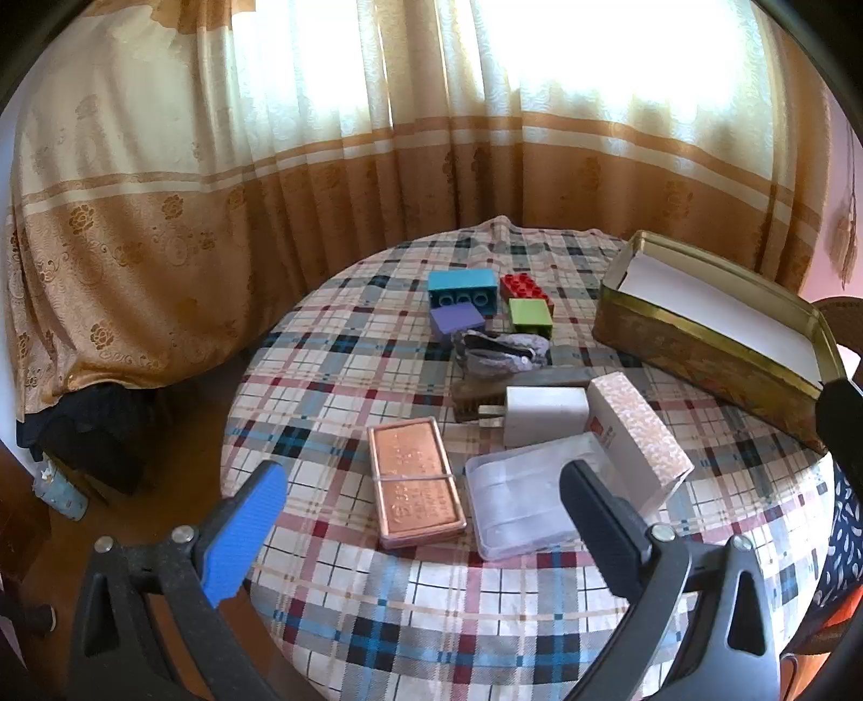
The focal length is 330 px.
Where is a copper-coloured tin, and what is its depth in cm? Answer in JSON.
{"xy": [416, 488], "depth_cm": 16.3}
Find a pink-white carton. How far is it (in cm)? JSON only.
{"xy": [639, 440], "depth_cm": 13.8}
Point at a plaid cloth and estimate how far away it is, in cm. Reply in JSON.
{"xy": [486, 604], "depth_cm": 12.2}
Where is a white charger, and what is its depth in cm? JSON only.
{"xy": [545, 416], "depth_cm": 17.1}
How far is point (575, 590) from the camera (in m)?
0.120
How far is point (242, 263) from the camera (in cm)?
105.0
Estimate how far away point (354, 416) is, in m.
0.222
